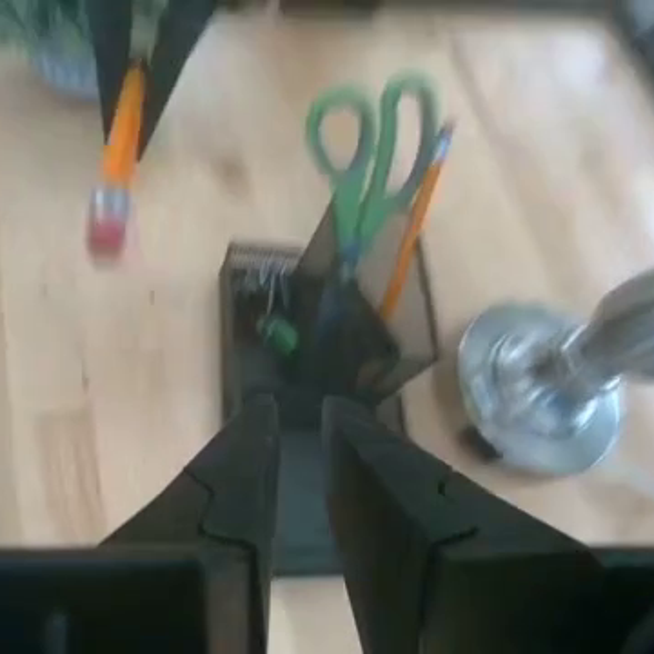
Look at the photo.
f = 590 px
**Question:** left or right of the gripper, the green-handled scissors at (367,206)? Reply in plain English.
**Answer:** From the hand's current position, the green-handled scissors at (367,206) is to the right.

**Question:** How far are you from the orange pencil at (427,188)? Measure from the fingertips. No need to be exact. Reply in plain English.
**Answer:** From the end effector fingertips to the orange pencil at (427,188) it is 10 in.

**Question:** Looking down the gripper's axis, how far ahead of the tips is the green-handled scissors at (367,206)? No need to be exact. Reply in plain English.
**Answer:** Depth-wise, along the approach, the green-handled scissors at (367,206) lies in front of the fingers by 10 in.

